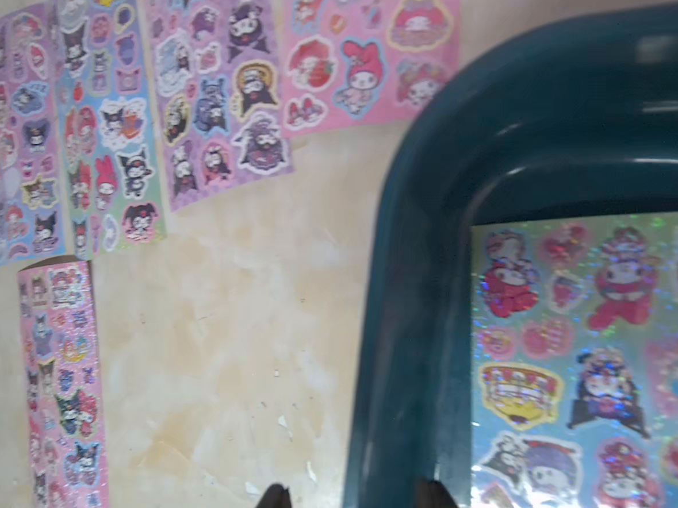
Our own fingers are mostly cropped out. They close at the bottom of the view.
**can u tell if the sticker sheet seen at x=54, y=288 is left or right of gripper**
left

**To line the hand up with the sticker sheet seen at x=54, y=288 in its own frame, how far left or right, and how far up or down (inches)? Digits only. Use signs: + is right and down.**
[-8.5, 1.5]

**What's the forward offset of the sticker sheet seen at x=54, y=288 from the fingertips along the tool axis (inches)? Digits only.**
7.1

